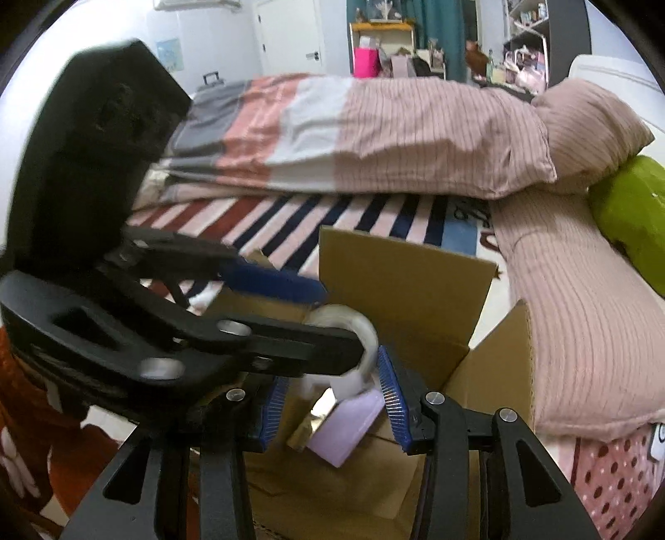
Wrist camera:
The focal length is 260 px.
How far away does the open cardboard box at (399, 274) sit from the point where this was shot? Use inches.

approx. 7.0 in

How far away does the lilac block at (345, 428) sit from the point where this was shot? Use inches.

approx. 8.3 in

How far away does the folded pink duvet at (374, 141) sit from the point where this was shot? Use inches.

approx. 17.0 in

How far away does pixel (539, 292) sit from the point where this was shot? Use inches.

approx. 10.1 in

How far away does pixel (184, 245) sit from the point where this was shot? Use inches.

approx. 4.8 in

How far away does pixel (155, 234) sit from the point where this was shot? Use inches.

approx. 4.8 in

